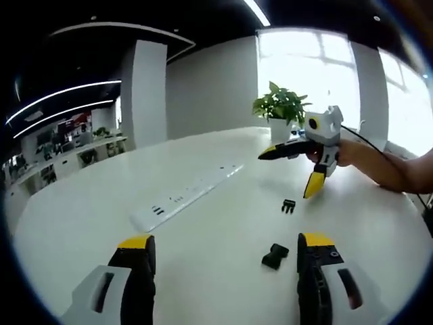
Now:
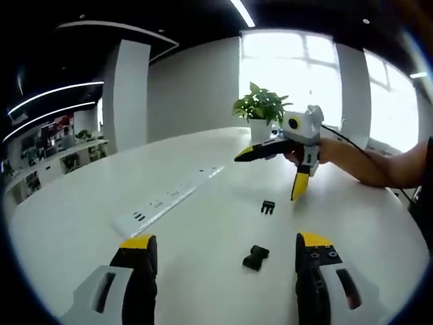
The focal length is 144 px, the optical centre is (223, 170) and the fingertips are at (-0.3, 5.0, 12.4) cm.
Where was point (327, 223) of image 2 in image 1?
[344, 224]
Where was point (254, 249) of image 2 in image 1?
[274, 247]
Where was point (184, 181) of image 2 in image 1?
[204, 177]
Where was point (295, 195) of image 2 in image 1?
[309, 193]
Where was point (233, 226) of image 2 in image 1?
[253, 224]
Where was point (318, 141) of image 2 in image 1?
[338, 142]
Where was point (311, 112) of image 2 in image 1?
[330, 112]
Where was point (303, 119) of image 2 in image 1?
[322, 119]
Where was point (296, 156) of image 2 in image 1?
[318, 157]
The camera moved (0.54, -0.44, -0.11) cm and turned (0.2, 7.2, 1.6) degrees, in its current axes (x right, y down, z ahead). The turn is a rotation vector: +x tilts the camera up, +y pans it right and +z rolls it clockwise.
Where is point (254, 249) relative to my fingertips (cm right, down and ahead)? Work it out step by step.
In image 1: (274, 247)
Lens distortion: too large to triangulate
Estimated depth ≈ 13.6 cm
Right of the camera ≈ 3.3 cm
Down from the camera ≈ 8.5 cm
From the fingertips = (right, down, depth) - fingertips = (3.3, 8.5, 13.6) - (-0.3, 5.0, 12.4) = (3.6, 3.5, 1.2) cm
Would closing now pinch that exact spot? no
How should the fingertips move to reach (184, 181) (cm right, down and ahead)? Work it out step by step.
In image 1: (204, 177)
Lens distortion: small
Corrected for the turn = (204, 177) rotated by (-0.2, -7.2, -1.6) degrees = (185, 178)
Disparity in y = 178 - 181 = -3 px, too small to triangulate
Estimated depth ≈ 31.1 cm
Right of the camera ≈ -8.7 cm
Down from the camera ≈ 2.4 cm
From the fingertips = (right, down, depth) - fingertips = (-8.7, 2.4, 31.1) - (-0.3, 5.0, 12.4) = (-8.4, -2.6, 18.7) cm
Would closing now pinch that exact spot? no
